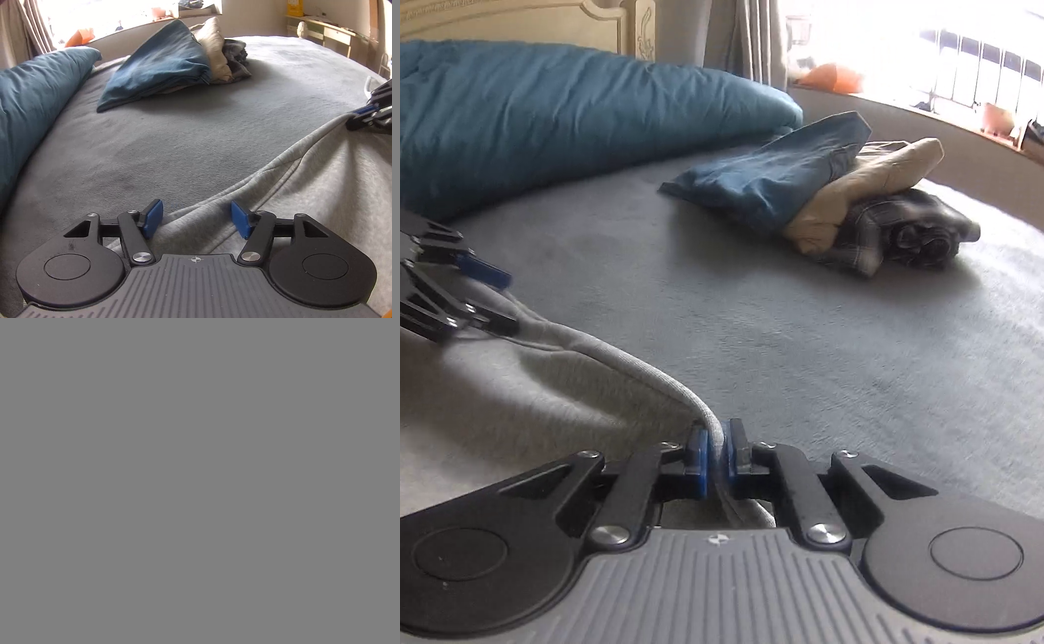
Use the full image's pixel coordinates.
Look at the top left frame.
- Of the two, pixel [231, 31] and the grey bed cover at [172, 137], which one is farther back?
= pixel [231, 31]
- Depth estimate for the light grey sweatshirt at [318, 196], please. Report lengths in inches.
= 5.1
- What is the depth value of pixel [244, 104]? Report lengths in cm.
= 28.1
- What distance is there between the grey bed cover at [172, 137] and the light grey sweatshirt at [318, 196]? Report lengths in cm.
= 18.7
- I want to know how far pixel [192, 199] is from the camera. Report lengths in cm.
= 17.2
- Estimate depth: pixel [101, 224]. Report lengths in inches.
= 3.6
